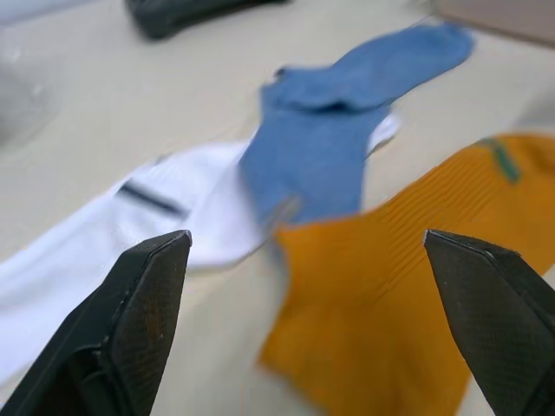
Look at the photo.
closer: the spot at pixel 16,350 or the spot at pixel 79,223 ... The spot at pixel 16,350.
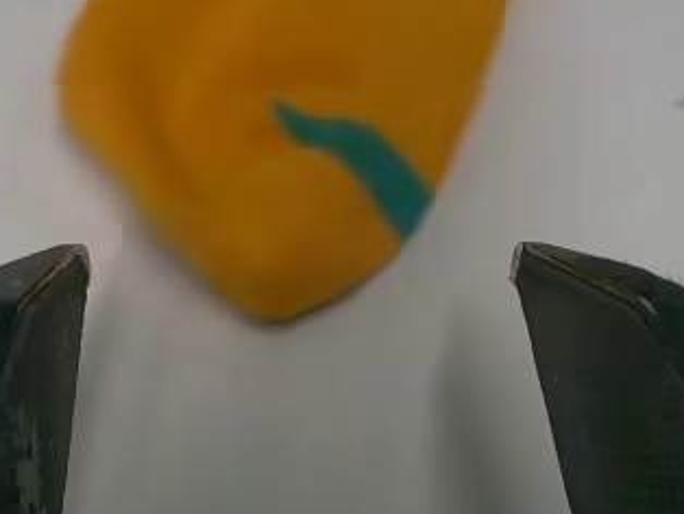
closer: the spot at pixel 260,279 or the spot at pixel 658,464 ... The spot at pixel 658,464.
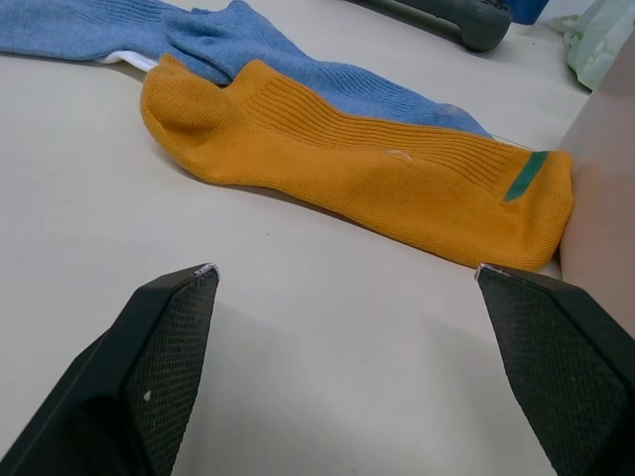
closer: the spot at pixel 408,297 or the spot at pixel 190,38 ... The spot at pixel 408,297.
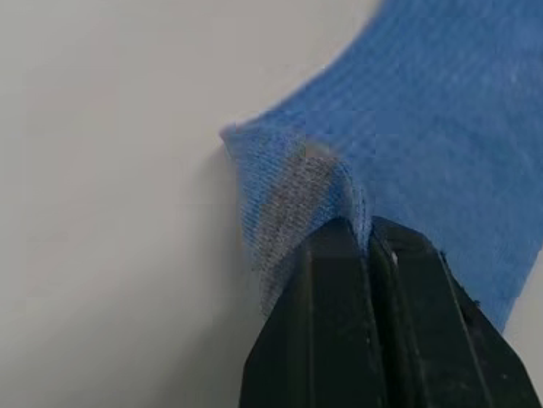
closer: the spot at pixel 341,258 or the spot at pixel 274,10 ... The spot at pixel 341,258.
